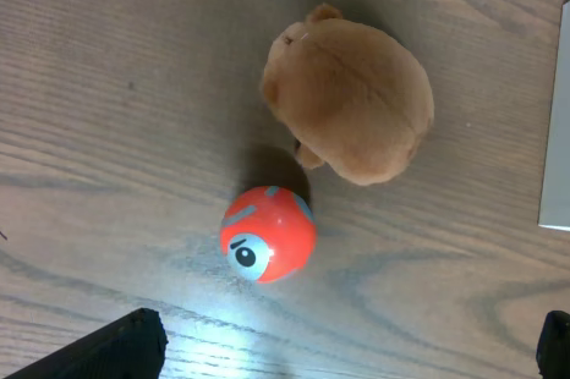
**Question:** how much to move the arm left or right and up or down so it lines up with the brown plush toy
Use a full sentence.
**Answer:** The lateral and vertical move bringing the gripper in line with the brown plush toy is 0.3 cm to the right and 2.2 cm up.

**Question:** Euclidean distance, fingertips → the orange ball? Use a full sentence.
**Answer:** The distance from the fingertips to the orange ball is 13.2 cm.

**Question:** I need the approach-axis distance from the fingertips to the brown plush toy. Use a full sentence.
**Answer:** The along-axis distance from the fingertips to the brown plush toy works out to 14.3 cm.

